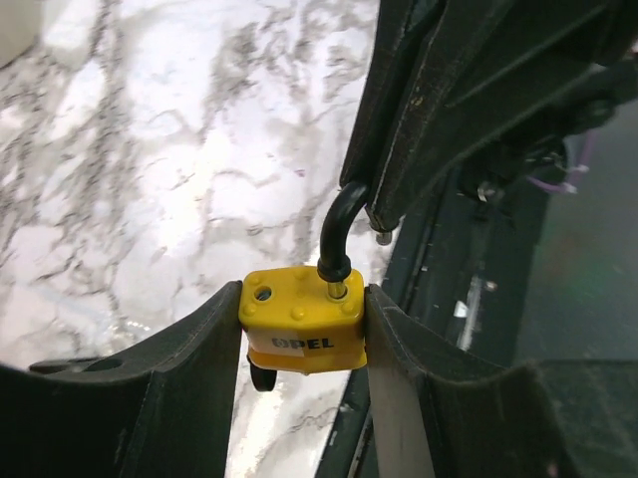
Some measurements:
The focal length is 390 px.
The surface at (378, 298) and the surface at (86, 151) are 27.9 centimetres apart.
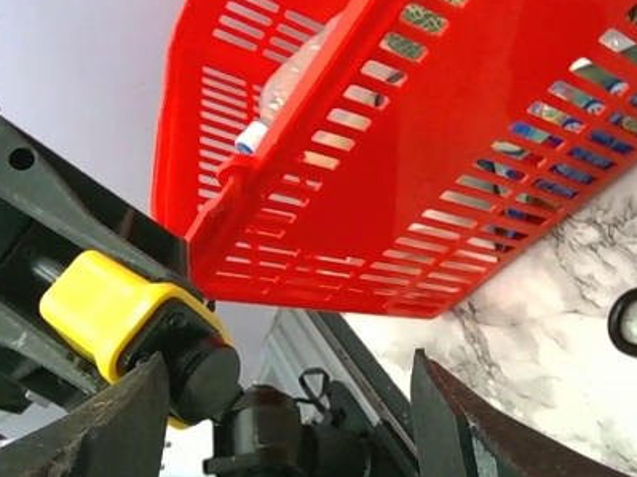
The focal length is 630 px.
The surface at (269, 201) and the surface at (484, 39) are 14.0 centimetres apart.
